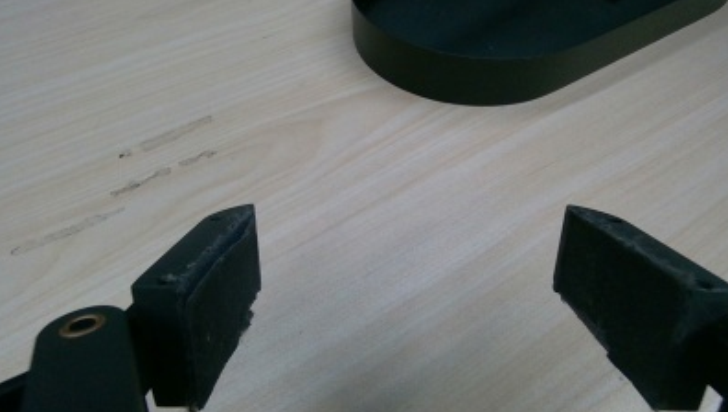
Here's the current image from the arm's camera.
<question>Say how far the surface at (614, 65) is from the surface at (455, 383).</question>
<answer>About 214 mm, straight-line.</answer>
<question>Say the depth of the surface at (41, 142).</question>
<answer>It's about 226 mm away.</answer>
<question>The surface at (455, 383) or the surface at (357, 199), farther from camera?</question>
<answer>The farther one is the surface at (357, 199).</answer>
<question>Using depth, how far is the surface at (271, 133) from the surface at (89, 59)?</question>
<answer>My estimate is 151 mm.</answer>
<question>If I'm looking through this camera, how far away is the surface at (614, 65)?</question>
<answer>Around 238 mm.</answer>
<question>What's the depth of the surface at (89, 59) in this frame?</question>
<answer>267 mm or so.</answer>
